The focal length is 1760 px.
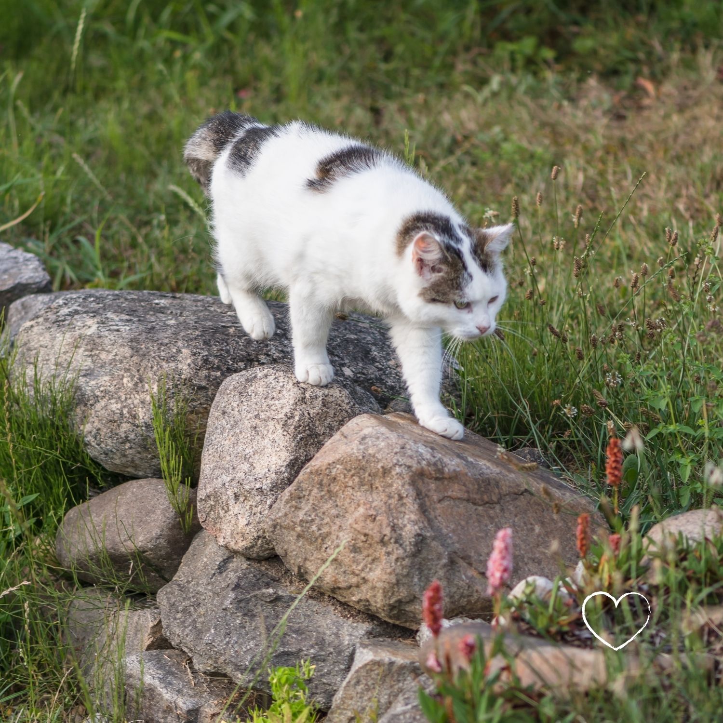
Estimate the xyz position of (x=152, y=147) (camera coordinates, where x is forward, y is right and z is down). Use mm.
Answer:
(11820, -1409, -1438)

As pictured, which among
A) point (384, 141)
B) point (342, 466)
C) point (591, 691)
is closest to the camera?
point (591, 691)

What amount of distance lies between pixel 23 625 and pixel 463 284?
199 centimetres

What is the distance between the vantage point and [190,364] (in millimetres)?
6363

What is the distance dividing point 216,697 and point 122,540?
0.92 m

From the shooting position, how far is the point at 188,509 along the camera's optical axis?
6.12 m

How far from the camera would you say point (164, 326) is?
6.77 meters

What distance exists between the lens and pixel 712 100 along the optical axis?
11469 mm

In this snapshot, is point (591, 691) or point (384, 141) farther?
point (384, 141)

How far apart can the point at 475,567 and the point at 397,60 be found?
9.26m

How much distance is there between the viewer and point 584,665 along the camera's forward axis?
3.68 meters

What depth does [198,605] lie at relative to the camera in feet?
18.0

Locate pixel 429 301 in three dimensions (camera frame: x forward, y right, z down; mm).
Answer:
(5488, 213, -187)

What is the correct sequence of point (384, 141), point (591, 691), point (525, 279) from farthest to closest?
point (384, 141) → point (525, 279) → point (591, 691)

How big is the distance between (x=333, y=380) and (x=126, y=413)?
76 cm

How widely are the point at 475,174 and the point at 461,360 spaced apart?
4.20 metres

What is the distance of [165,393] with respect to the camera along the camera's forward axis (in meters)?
6.22

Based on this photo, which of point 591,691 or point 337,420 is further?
point 337,420

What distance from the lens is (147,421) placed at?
20.5 feet

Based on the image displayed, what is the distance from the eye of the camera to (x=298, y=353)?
605cm

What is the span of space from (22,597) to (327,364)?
1.31 metres

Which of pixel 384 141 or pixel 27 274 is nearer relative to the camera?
pixel 27 274

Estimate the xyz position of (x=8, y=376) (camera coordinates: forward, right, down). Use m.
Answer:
(6.79, -1.37, 0.06)
